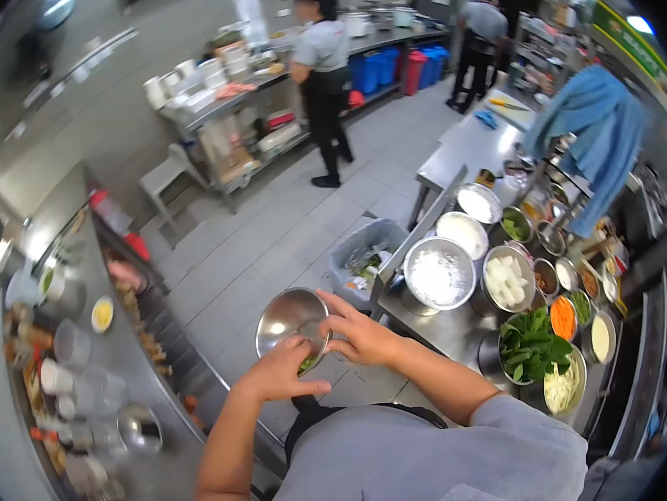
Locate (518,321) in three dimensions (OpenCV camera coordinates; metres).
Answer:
(0.413, 0.153, 0.455)

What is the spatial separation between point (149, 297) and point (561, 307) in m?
1.933

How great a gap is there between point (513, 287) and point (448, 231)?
0.238 metres

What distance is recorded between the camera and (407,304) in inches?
26.57

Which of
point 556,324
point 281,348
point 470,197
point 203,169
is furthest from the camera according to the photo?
point 203,169

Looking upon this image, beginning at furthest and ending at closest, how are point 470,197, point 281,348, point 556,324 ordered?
1. point 470,197
2. point 556,324
3. point 281,348

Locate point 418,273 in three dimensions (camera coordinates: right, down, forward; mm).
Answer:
(207, 55, 612)

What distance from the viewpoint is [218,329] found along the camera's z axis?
58.13 inches

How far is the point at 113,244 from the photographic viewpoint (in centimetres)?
97.5

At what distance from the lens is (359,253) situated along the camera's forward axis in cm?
128.6

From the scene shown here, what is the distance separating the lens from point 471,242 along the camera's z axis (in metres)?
0.677

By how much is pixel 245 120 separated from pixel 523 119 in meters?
2.076

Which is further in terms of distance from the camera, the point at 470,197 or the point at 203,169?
the point at 203,169

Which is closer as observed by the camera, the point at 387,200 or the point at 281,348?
the point at 281,348

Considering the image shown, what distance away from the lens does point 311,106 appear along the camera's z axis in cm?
161.4

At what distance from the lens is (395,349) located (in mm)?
385

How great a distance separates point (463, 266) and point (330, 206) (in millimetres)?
1463

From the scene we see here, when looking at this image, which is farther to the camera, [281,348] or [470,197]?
[470,197]

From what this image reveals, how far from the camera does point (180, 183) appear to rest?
1916 millimetres

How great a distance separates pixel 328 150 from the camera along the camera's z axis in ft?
5.984

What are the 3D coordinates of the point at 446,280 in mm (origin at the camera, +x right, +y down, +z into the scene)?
(280, 73, 604)

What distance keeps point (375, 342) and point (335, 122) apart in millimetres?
1726

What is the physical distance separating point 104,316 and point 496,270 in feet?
3.761
